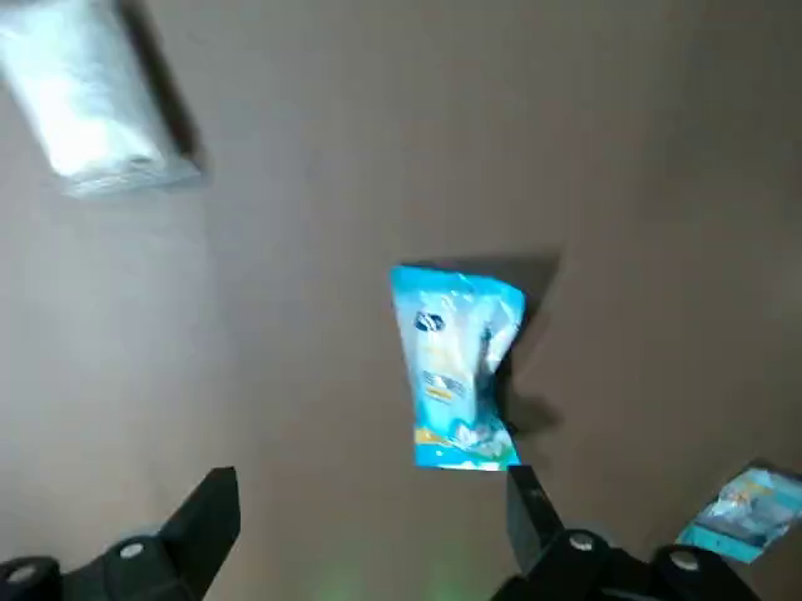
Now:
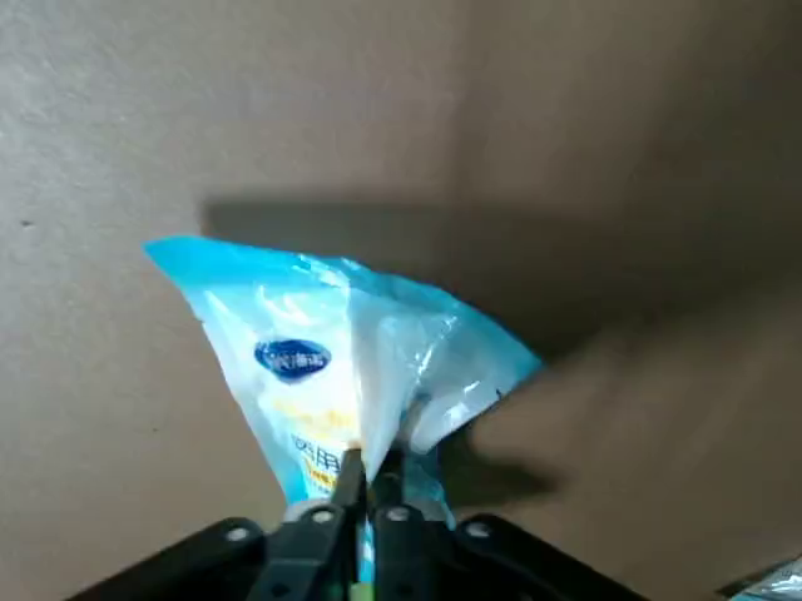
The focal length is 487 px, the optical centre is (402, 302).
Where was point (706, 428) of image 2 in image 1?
[633, 378]
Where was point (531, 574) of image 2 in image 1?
on the gripper
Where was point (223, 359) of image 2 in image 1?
[404, 328]
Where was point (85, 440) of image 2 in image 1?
[327, 378]
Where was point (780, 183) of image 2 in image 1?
[621, 252]
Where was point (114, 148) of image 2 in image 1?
[385, 242]
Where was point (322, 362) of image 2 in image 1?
[442, 324]
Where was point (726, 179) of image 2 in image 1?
[600, 251]
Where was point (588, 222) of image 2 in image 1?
[551, 268]
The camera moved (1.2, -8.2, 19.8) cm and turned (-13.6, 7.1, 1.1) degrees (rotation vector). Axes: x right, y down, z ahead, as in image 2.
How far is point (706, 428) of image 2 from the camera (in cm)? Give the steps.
In image 1: (633, 378)
Lens distortion: small
With the camera's turn undone = (633, 378) rotated by (13.6, -7.1, -1.1) degrees = (562, 257)
Parallax in y = 257 − 428 = -171 px
Pixels from centre = 257 − 302 = -45 px
Depth = (focal length × move down − pixels from centre × move ahead) / parallax = (487 × (-8.2) − (-45) × 19.8) / (-171) = (-3993.4 − (-891)) / (-171) = -3102.4 / (-171) = 18.1 cm
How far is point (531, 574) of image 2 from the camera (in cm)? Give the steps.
In image 1: it moves with the camera, so can't triangulate
Depth ≈ 8.8 cm
